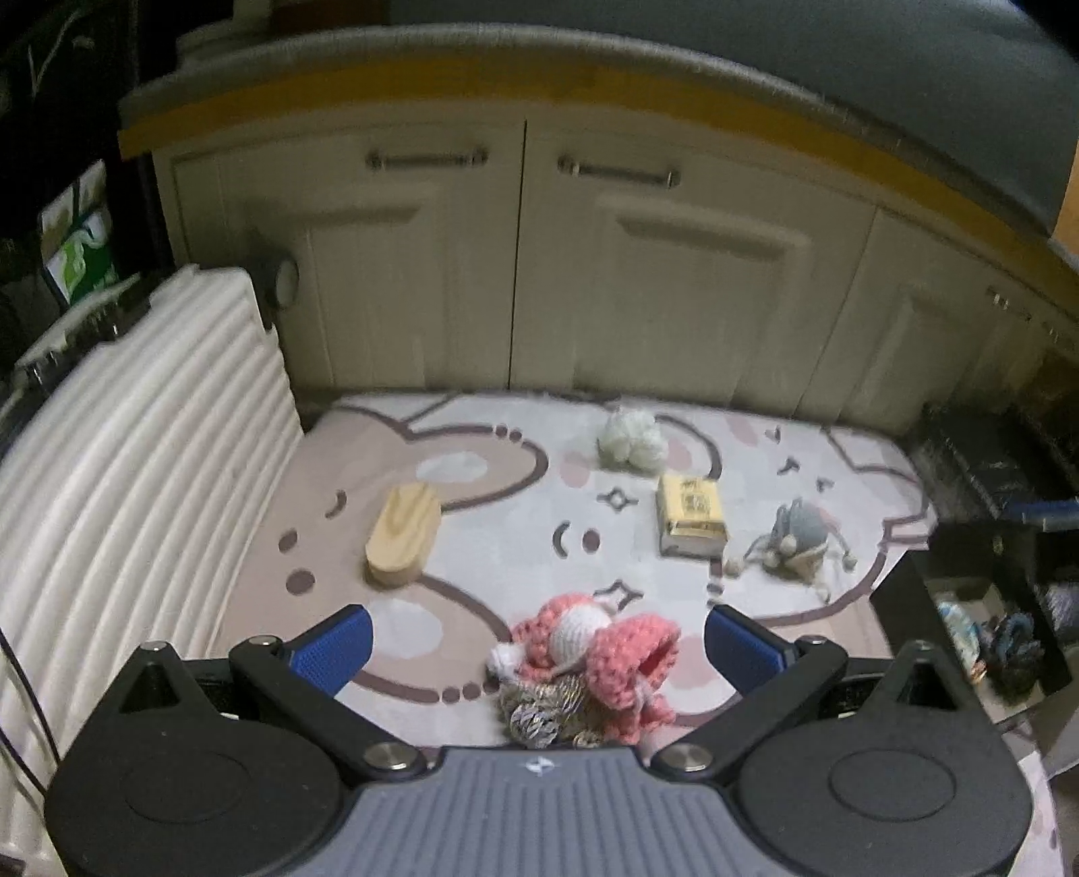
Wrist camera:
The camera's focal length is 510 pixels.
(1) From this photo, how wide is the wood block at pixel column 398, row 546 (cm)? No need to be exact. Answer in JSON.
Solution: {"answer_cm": 5}
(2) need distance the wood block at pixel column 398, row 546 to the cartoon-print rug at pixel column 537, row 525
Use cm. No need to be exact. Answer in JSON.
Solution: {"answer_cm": 11}
